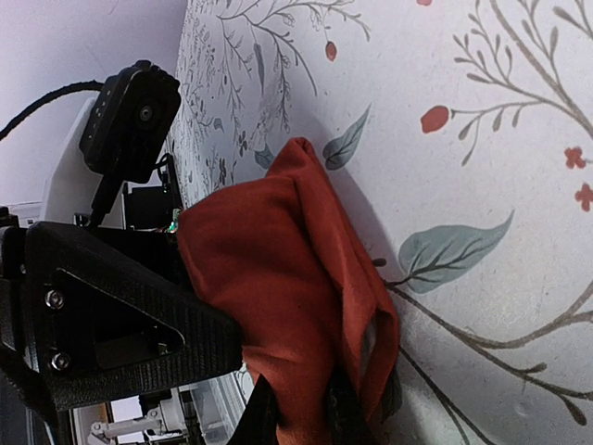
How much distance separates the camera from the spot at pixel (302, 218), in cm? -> The depth is 10.3 centimeters.
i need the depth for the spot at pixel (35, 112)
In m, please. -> Depth: 0.424 meters.
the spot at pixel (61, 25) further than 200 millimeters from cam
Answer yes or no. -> yes
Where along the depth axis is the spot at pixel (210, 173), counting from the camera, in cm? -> I'd estimate 24.5 centimeters.
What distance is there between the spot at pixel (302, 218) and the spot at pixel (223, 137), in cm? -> 12.8 centimeters
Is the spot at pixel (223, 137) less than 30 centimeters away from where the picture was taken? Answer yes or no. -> yes
